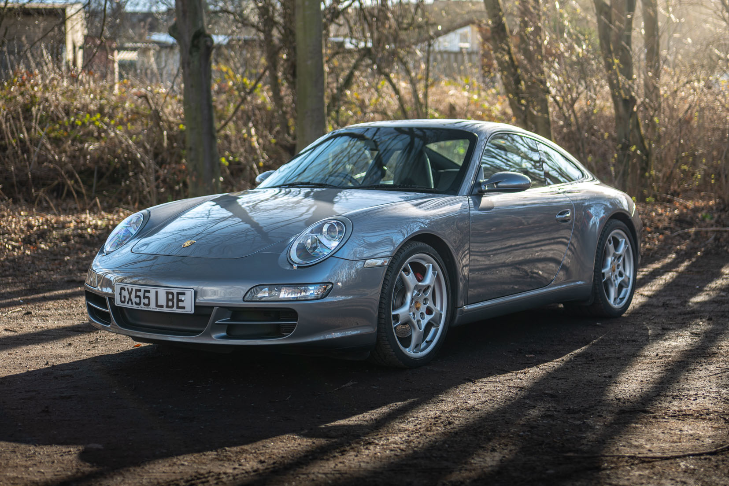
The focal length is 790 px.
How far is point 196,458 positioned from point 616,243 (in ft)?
13.7

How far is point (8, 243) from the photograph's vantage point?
860cm

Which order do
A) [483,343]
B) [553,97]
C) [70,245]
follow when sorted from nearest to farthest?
[483,343] < [70,245] < [553,97]

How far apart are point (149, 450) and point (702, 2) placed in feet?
34.3

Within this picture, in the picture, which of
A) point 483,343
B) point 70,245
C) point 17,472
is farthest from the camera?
point 70,245

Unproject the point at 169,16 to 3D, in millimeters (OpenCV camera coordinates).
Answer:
(-5230, -6074, 21188)

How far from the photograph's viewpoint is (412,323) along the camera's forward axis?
436cm

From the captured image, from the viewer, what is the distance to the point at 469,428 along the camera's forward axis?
336 centimetres

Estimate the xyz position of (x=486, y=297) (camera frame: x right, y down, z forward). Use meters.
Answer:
(0.74, 0.34, 4.84)

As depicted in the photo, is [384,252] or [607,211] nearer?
[384,252]

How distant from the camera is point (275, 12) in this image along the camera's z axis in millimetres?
12266

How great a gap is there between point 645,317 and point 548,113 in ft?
19.1

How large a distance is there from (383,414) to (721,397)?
1.69 m

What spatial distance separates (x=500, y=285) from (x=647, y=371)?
1008 mm

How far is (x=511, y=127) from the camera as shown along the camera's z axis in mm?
5676

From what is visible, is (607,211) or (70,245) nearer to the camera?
(607,211)

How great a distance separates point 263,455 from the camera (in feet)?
9.76

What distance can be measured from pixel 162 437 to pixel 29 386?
1.20 m

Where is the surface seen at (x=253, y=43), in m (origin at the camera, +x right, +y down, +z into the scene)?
(-1.80, -3.24, 12.85)

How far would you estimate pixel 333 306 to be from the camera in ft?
12.6

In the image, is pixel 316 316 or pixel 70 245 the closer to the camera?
pixel 316 316

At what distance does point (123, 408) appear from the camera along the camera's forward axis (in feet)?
11.8

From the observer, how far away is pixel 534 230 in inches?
204
